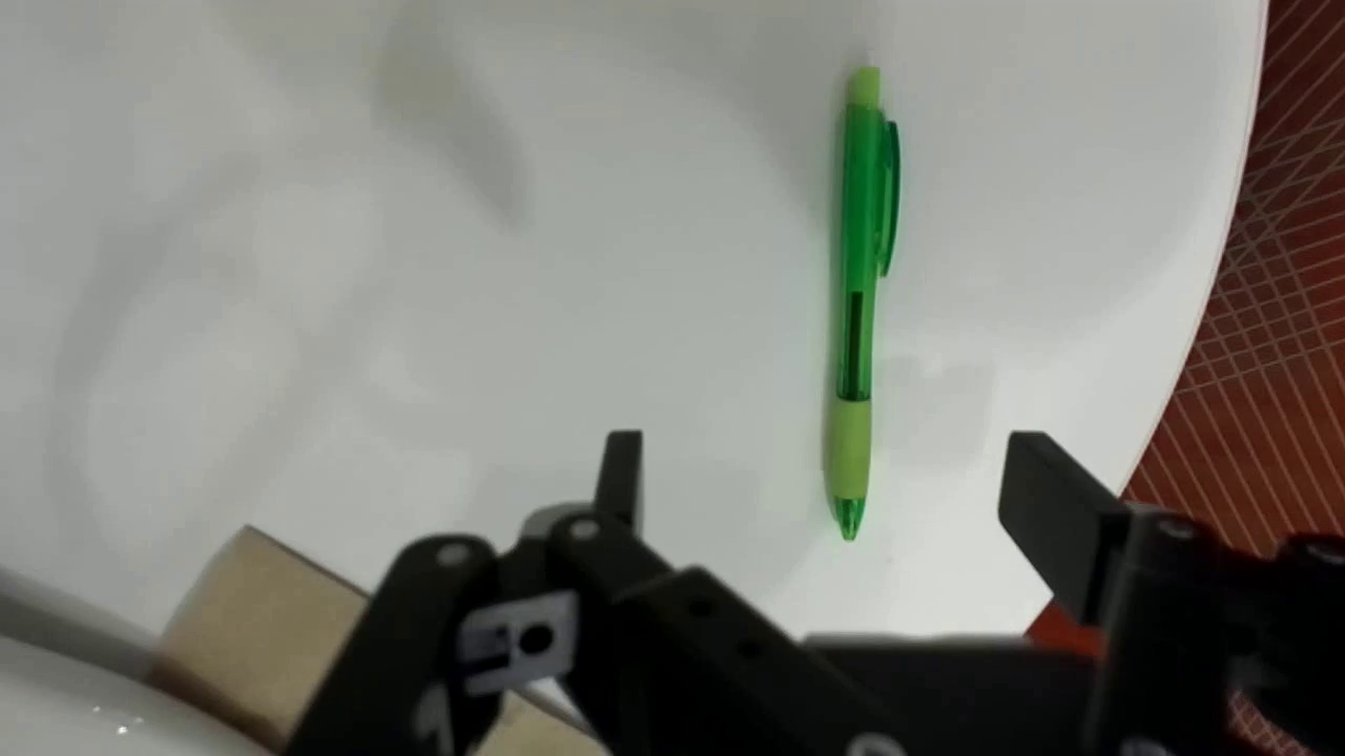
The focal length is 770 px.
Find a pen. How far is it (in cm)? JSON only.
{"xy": [861, 230], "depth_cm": 21.2}
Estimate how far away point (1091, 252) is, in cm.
21.8
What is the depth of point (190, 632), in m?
0.259
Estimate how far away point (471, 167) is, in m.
0.207
